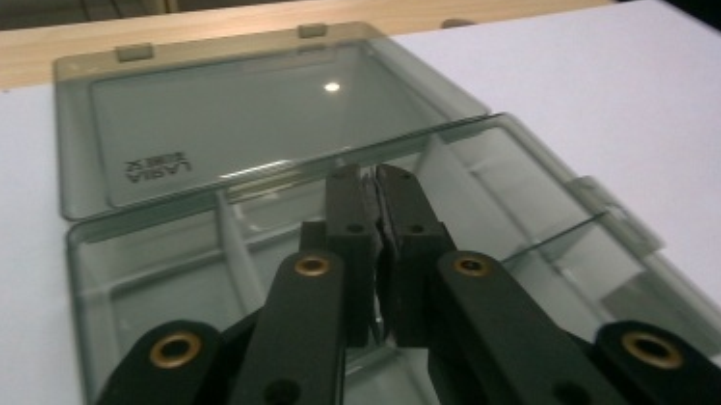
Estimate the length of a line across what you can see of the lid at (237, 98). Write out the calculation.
Actual size ~ 21.1 cm
Opposite edges: (59, 141), (413, 57)
Apparent size = sqrt((413 - 59)**2 + (141 - 57)**2) = 364 px
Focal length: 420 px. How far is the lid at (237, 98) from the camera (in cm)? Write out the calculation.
Depth = focal length * actual size / apparent size = 420 * 21.1 / 364 = 24.3 cm
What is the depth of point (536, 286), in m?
0.153
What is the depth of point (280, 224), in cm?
18.7
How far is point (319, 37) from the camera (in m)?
0.293
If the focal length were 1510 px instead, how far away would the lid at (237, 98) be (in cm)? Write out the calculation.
Depth = focal length * actual size / apparent size = 1510 * 21.1 / 364 = 87.5 cm
